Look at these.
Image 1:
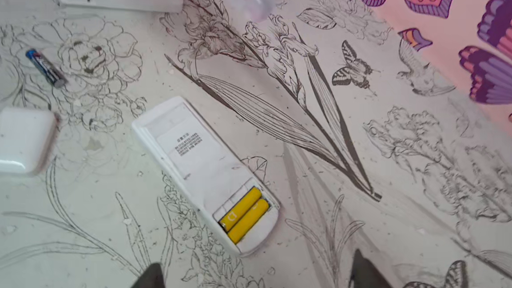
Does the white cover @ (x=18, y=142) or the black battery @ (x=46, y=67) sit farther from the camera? the black battery
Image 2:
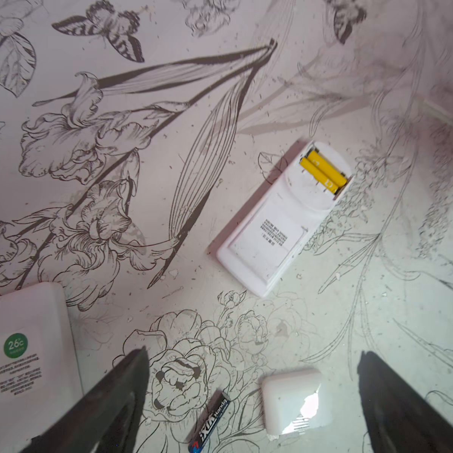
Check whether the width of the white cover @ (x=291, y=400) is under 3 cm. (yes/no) no
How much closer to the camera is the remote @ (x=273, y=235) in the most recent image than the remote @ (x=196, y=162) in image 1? 4.0 cm
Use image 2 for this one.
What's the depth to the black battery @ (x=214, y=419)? 19.4 cm
